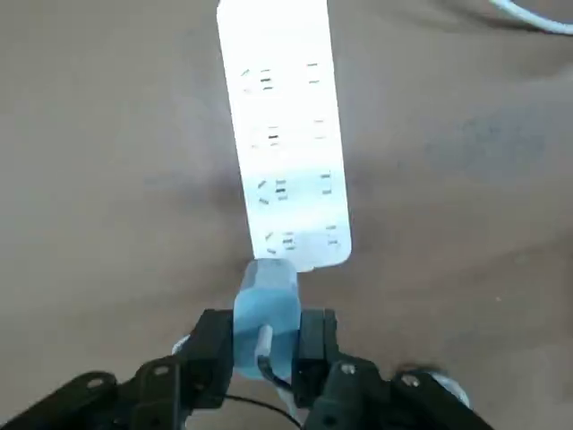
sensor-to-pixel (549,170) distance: 30.4 centimetres.
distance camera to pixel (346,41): 27.3 centimetres.
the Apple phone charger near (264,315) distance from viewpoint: 13.2 centimetres.
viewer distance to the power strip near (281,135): 26.4 centimetres.
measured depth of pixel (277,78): 25.7 centimetres.
